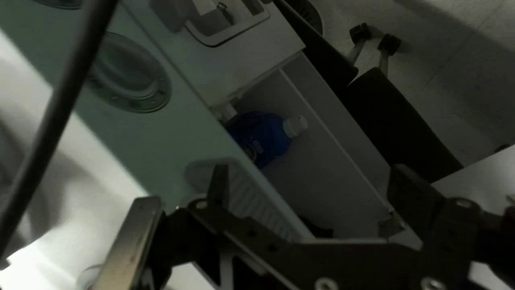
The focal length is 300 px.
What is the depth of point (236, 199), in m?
0.18
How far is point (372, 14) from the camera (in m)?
0.87
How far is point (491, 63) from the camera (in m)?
0.79
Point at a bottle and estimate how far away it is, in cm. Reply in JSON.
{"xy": [263, 133], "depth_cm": 36.9}
